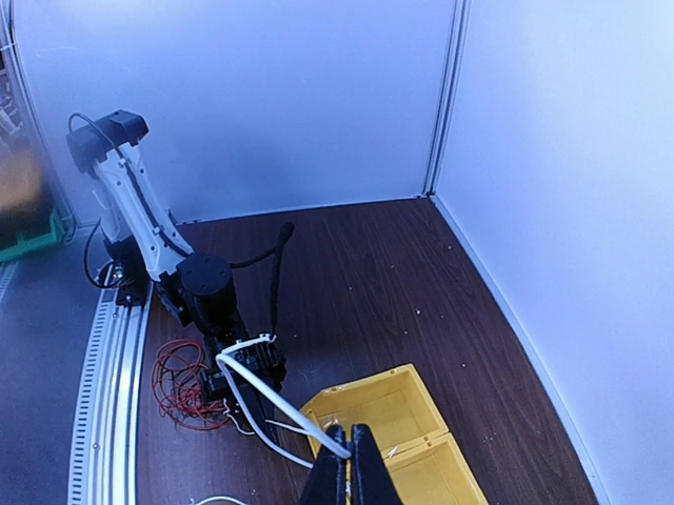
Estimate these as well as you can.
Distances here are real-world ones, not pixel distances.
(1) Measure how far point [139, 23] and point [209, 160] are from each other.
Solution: 366 mm
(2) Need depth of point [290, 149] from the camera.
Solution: 835 mm
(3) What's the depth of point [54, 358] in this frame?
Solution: 525 mm
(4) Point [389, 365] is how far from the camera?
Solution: 588 mm
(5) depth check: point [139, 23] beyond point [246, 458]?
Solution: Yes
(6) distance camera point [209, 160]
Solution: 800 mm
